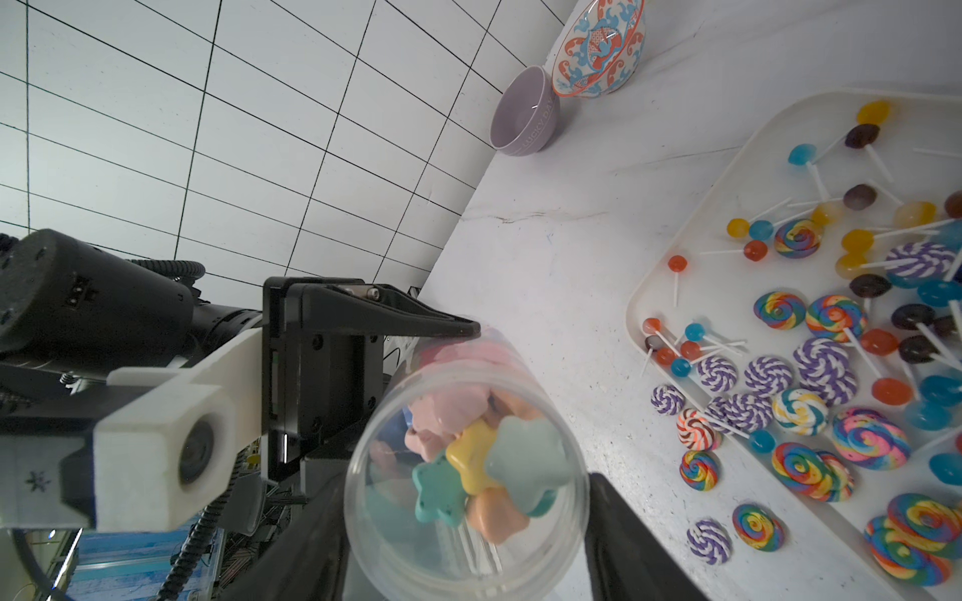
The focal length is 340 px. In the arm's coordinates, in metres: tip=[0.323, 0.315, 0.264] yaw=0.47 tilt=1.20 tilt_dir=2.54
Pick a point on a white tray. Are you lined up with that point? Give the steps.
White tray: at (723, 282)
Spot straight below the gripper: (482, 492)
Error right in the image ≈ 0.031 m
Error up in the image ≈ 0.142 m
Image right, in the arm's axes = (cos(yaw), sin(yaw)) = (cos(0.47), sin(0.47)) = (0.892, 0.453)
Image up, in the arm's axes = (-sin(yaw), cos(yaw)) = (-0.453, 0.892)
Move = error right × image right + error up × image up = 0.031 × (0.892, 0.453) + 0.142 × (-0.453, 0.892) = (-0.037, 0.141) m
Target = tip + move = (0.323, 0.315) + (-0.037, 0.141) = (0.286, 0.456) m
Distance to move = √((-0.037)² + 0.141²) = 0.146 m
Lined up (within 0.02 m)? 0.146 ≥ 0.02, so no
